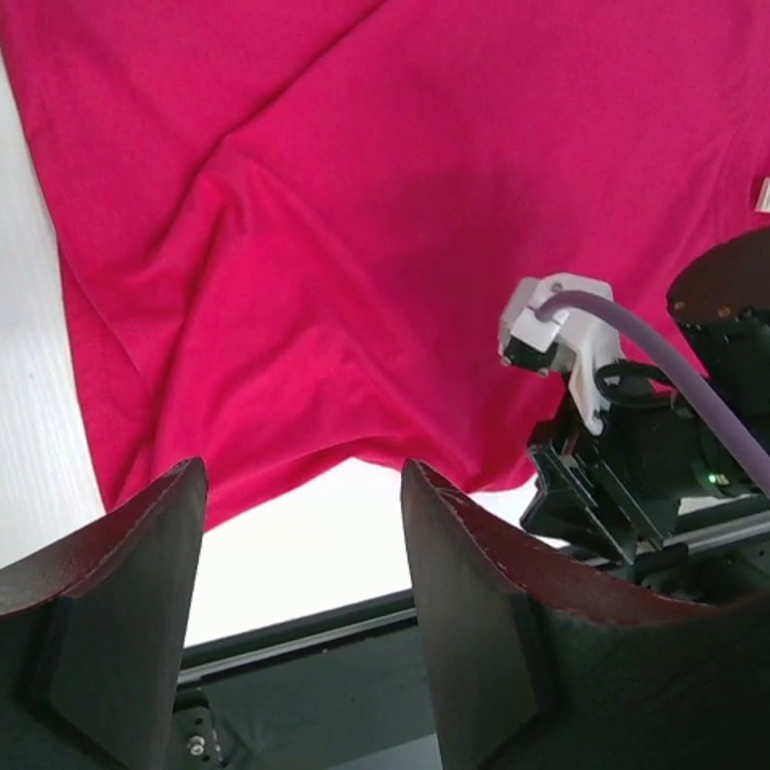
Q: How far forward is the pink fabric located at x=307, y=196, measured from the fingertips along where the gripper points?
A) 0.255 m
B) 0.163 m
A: A
